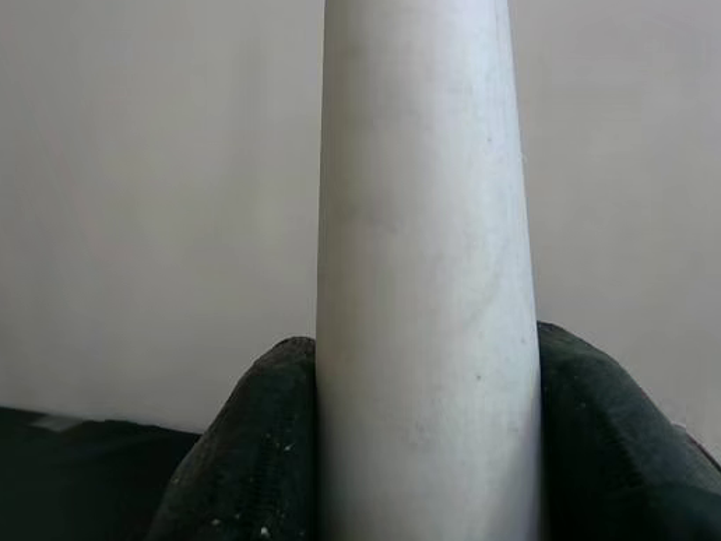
Query: What's the distance to the leg at column 429, row 302 from the camera position?
(A) 7.0 cm
(B) 2.2 cm
(C) 4.0 cm
Result: A
Query: please estimate depth for the spot at pixel column 527, row 309
(A) 7.4 cm
(B) 4.4 cm
Result: A
Query: If you stretched a string from the leg at column 429, row 302 straight to the spot at pixel column 527, row 309, how long would it be?
Result: 1.4 cm
Query: distance the spot at pixel column 351, row 352 and the spot at pixel column 470, row 326
Result: 1.5 cm
Query: Could you estimate how far the spot at pixel column 317, row 348 is from the camera?
(A) 7.9 cm
(B) 4.1 cm
(C) 2.2 cm
(D) 15.1 cm
Result: A
